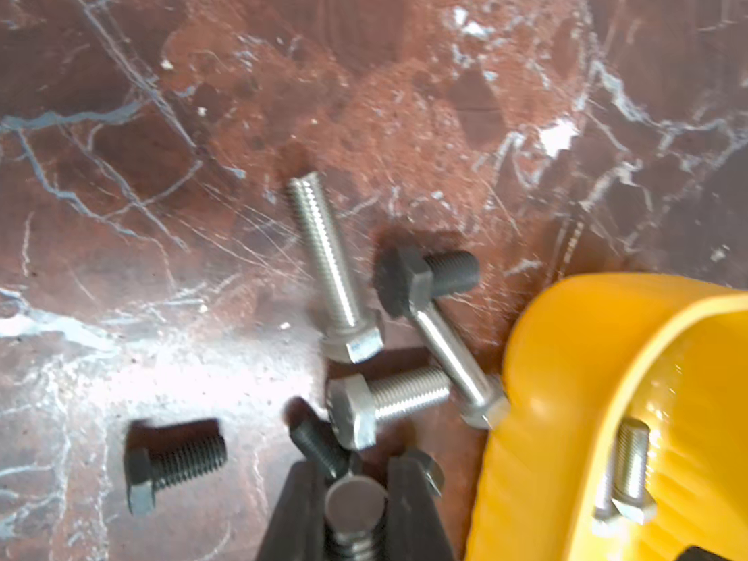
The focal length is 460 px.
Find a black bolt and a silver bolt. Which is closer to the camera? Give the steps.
Black bolt: pixel (195, 459), depth ≈ 15.6 cm
Silver bolt: pixel (632, 498), depth ≈ 25.7 cm
Comparison: 15.6 < 25.7
Closer to the camera: black bolt
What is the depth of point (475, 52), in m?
0.18
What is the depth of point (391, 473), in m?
0.09
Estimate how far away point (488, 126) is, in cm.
18.8
